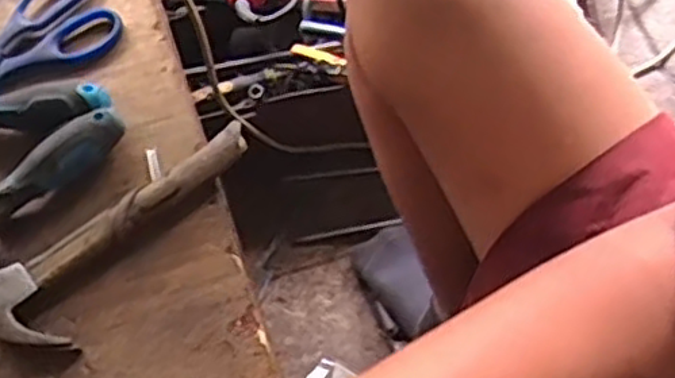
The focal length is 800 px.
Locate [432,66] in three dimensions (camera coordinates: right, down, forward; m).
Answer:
(0.061, -0.079, 0.511)

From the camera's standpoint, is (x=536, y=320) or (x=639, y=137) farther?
(x=639, y=137)

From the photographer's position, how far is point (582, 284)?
352 mm

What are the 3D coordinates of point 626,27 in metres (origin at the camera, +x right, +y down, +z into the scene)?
(0.360, -0.202, 0.989)

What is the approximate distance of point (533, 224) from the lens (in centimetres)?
51.4

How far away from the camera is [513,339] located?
0.34 m

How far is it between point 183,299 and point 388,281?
0.32 m

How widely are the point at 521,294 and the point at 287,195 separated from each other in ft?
1.85

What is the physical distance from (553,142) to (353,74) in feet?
0.50

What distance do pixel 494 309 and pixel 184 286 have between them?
0.24 meters

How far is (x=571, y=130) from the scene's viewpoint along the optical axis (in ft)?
1.62

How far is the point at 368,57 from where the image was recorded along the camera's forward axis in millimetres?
537

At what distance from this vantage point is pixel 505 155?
510 millimetres

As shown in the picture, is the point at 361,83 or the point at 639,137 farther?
the point at 361,83

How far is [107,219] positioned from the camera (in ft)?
1.73

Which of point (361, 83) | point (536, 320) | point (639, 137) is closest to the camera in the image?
point (536, 320)

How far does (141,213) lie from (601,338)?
0.31m

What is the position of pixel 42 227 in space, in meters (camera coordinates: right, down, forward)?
(-0.204, 0.026, 0.554)

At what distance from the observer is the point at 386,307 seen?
81.9 cm

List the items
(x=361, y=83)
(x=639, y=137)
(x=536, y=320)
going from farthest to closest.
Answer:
1. (x=361, y=83)
2. (x=639, y=137)
3. (x=536, y=320)

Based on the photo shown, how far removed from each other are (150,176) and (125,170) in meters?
0.02

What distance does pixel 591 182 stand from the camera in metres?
0.49
